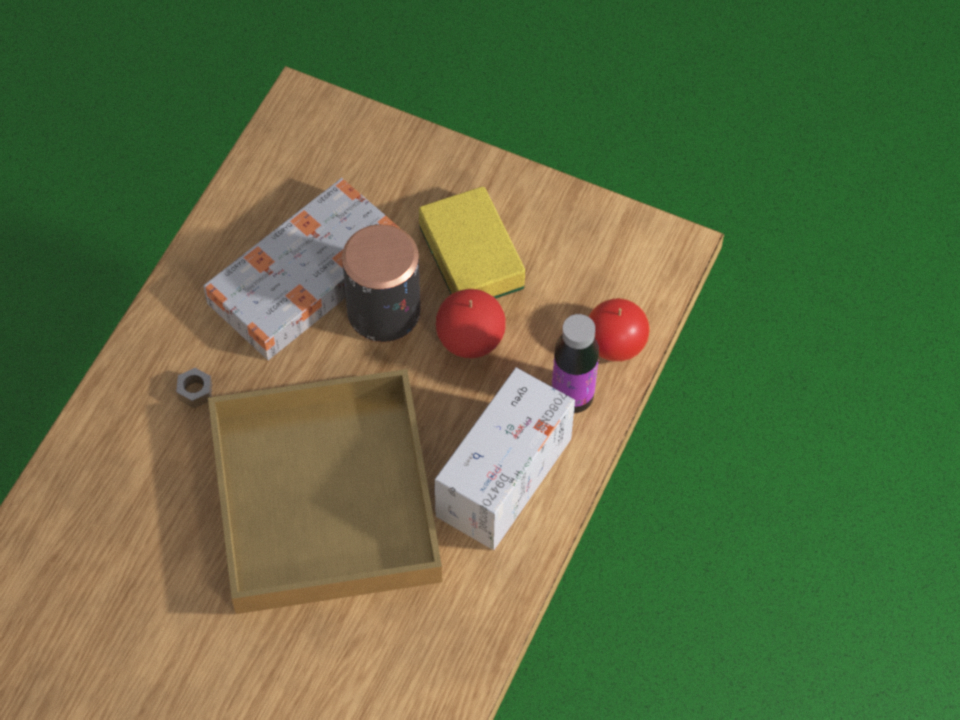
- Distance from the bottle seen at (576, 361) to the box seen at (504, 458)?
a. 0.12m
b. 0.06m
- a
- In three-dimensional space, how far apart are the can seen at (382, 282) and the nut seen at (189, 380)?
a. 0.22m
b. 0.41m
c. 0.76m
d. 1.41m
- a
- Let me know the depth of the box seen at (504, 458).
a. 5.11m
b. 8.46m
c. 3.08m
d. 1.86m
- d
- Estimate the extra distance from the camera to the surface at (119, 10) compared with the can seen at (382, 282).
a. 0.28m
b. 0.60m
c. 0.13m
d. 1.28m
- d
- nearer the camera? the bottle seen at (576, 361) or the surface at (944, 190)
a. the bottle seen at (576, 361)
b. the surface at (944, 190)
- a
